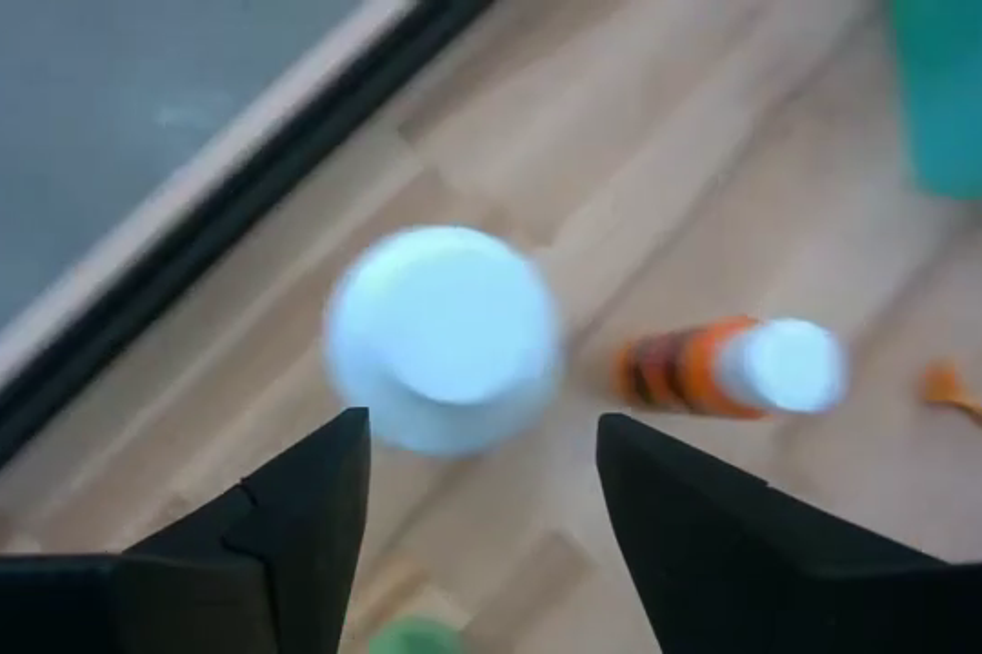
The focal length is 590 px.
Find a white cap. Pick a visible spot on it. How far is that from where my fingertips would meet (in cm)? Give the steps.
Where the fingertips would meet: pixel (487, 436), depth ≈ 11.0 cm
White cap: pixel (784, 360), depth ≈ 16.7 cm
Ahead = object depth − fingertip depth = 16.7 − 11.0 = 5.7 cm
Right of the fingertips ≈ 9.0 cm
Down from the fingertips ≈ -1.1 cm
Straight-line distance = √(ahead² + right² + down²) = √(5.7² + 9.0² + (-1.1)²) = 10.7 cm
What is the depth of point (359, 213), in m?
0.265
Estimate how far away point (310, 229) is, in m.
0.264
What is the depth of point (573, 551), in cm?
25.7
